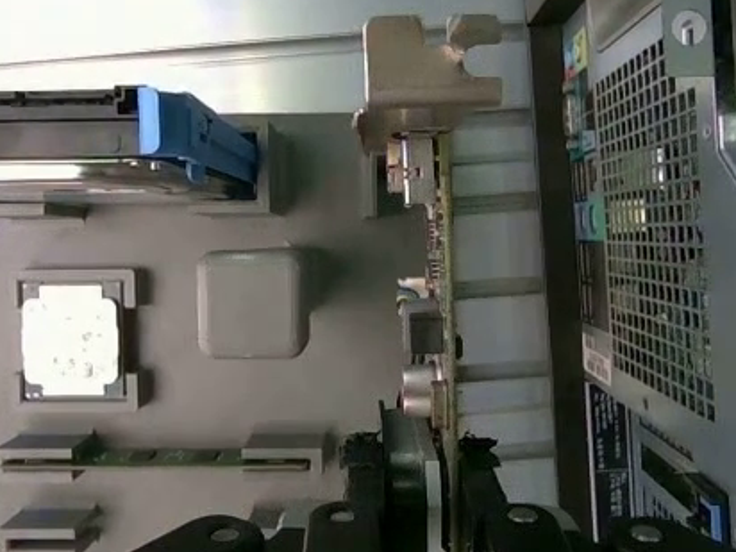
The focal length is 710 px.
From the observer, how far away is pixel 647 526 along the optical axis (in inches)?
4.15

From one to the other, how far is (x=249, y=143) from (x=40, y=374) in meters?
0.145

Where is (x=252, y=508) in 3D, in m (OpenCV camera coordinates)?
(-0.054, 0.109, 0.335)

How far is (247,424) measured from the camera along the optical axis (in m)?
0.333

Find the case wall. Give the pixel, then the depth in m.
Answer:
(652, 233), 0.223 m

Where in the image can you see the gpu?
(431,283)

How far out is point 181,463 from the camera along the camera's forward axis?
31.2 cm

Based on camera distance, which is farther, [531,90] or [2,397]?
[2,397]

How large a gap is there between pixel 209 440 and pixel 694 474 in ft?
0.699

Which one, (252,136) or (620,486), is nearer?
(252,136)

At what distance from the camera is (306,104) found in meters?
0.329

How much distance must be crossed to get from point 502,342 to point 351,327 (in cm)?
7.2

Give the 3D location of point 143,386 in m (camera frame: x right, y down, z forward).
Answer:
(-0.105, 0.052, 0.333)

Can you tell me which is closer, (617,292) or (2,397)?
(617,292)

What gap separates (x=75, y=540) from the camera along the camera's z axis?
1.031 feet

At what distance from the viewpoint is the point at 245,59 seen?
329mm

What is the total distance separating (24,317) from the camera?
316mm

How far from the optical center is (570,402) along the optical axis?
31.9 centimetres

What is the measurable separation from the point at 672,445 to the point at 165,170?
0.588ft
